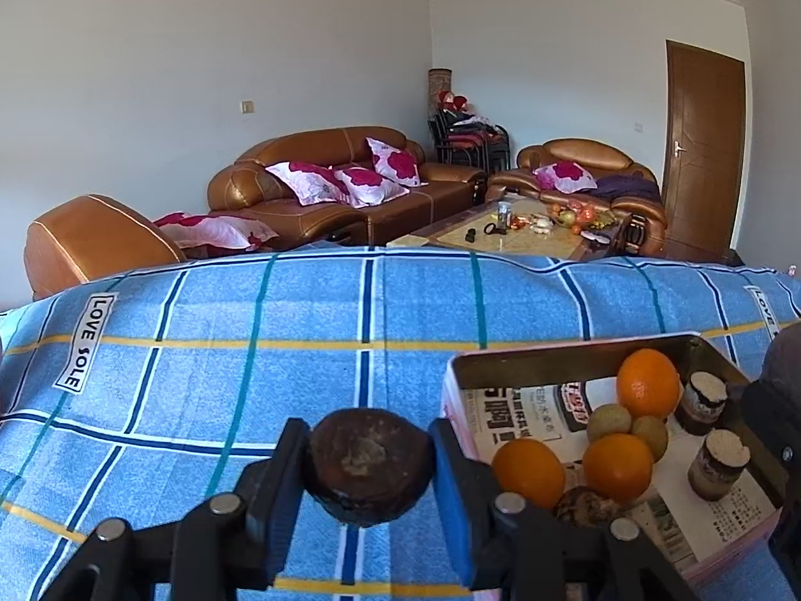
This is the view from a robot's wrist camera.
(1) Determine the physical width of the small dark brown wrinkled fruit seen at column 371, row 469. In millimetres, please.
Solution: 34 mm
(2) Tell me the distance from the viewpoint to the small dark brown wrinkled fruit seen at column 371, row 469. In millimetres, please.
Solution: 96 mm
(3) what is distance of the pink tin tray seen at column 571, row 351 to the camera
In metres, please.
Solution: 0.213 m
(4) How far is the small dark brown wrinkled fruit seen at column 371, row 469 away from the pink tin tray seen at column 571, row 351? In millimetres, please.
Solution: 170 mm
